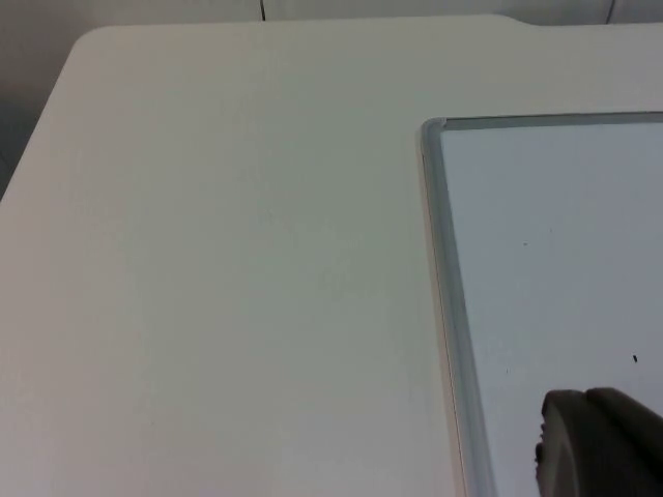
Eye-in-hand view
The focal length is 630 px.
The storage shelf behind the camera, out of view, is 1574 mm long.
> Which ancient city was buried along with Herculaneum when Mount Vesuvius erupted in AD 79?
Pompeii was buried in that eruption.
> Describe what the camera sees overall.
The view looks down on a pale, smooth tabletop that is mostly bare. On the right is a white panel with a grey border and a couple of small dark marks, and a dark object pokes in at the lower right corner. Grey surfaces are visible beyond the table's far edge.
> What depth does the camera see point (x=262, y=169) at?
about 22.2 in
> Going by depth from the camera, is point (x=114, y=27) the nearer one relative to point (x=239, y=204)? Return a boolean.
false
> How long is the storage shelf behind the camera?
1574 mm
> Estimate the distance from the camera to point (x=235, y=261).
about 19.4 in
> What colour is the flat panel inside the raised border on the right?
The panel is white, with a slight bluish-grey tint.
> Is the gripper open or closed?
It can't be told from this view.
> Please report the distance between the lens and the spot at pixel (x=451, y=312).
about 17.8 in
